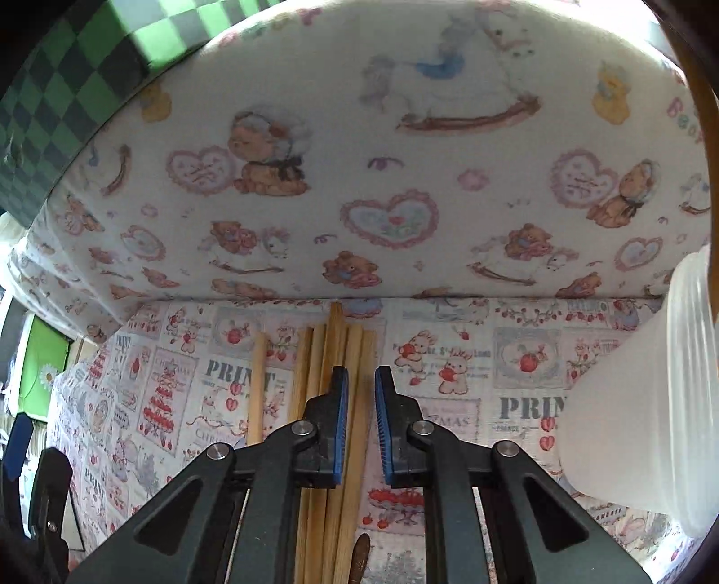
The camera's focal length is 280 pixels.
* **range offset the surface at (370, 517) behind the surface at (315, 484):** 3.5 centimeters.
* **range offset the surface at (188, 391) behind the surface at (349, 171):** 7.6 centimeters.
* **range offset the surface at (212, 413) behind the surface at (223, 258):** 2.2 centimeters.
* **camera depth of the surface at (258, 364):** 14.0 centimeters.
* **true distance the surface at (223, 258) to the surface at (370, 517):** 13.8 centimeters.
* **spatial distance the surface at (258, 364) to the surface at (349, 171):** 11.2 centimeters.
